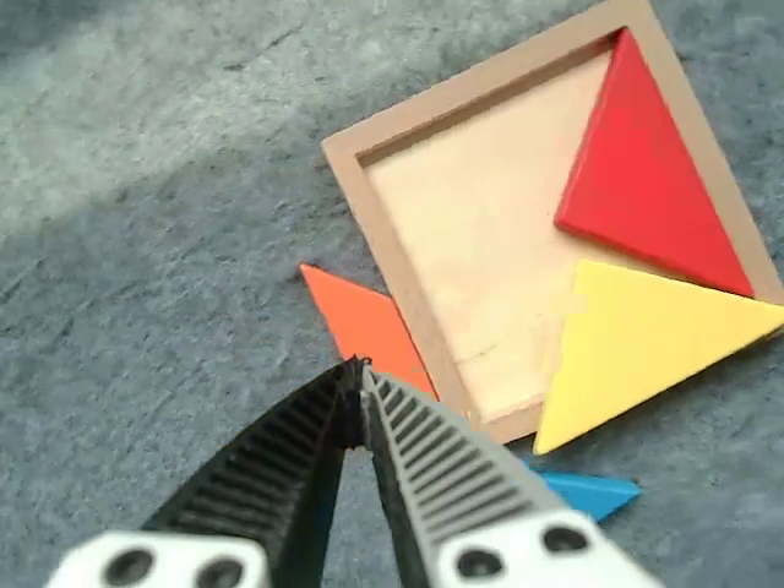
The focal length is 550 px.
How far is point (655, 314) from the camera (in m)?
0.182
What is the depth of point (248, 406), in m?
0.204
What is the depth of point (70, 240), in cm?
20.7
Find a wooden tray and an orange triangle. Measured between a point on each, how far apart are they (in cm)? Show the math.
Wooden tray: pixel (490, 85), depth ≈ 18.4 cm
Orange triangle: pixel (361, 321), depth ≈ 19.0 cm
Offset across the image ≈ 9.0 cm
Depth offset = 19.0 - 18.4 = 0.6 cm
Straight-line distance = sqrt(offset across the image^2 + depth offset^2) = sqrt(9.0^2 + 0.6^2) = 9.0 cm
